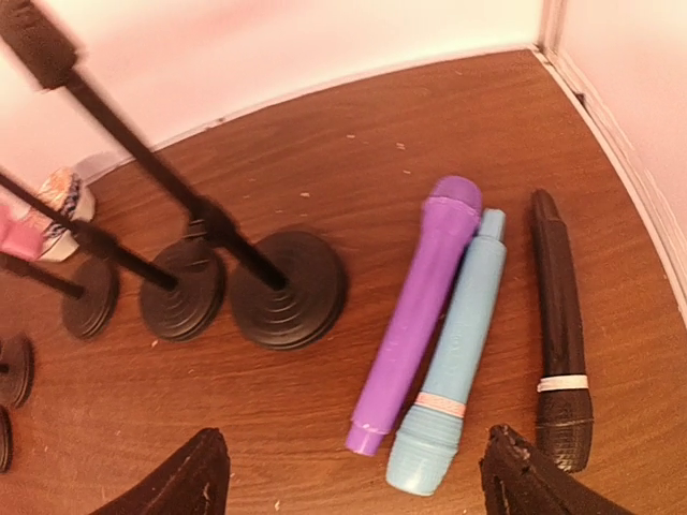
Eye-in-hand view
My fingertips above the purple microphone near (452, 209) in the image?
No.

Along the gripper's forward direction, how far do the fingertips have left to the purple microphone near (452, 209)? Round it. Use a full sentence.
Ignoring sideways offset, the purple microphone near (452, 209) is ahead of the fingertips along the gripper's pointing direction by 21 centimetres.

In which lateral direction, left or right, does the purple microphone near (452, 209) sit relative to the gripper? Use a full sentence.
To bring the tool in line with the purple microphone near (452, 209), nudge it right.

